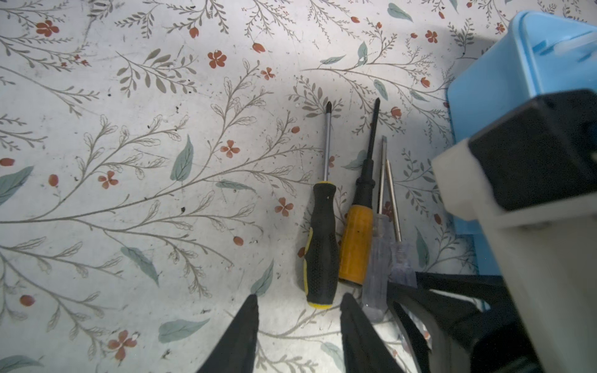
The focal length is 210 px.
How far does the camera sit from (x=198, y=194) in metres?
0.160

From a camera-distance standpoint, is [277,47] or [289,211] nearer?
[289,211]

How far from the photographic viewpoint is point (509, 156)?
7.1 cm

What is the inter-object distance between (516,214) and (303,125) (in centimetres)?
14.8

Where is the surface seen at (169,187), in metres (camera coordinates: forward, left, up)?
(0.157, 0.098, -0.001)

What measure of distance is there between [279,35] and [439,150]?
18.9 centimetres

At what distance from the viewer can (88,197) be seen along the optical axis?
147mm

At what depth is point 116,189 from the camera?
0.151 meters

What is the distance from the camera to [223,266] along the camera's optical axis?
15.3 centimetres

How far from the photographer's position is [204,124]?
6.76 inches

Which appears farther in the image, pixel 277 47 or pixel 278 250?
pixel 277 47

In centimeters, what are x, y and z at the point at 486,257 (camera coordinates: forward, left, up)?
(17.8, -15.9, -5.7)

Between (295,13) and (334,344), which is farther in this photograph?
(295,13)

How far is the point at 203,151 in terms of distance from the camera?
167mm

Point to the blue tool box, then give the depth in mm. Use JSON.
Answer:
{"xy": [490, 77], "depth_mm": 175}

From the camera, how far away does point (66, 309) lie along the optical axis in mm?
132

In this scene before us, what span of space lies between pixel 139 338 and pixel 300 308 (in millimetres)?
107

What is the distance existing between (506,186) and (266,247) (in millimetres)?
139
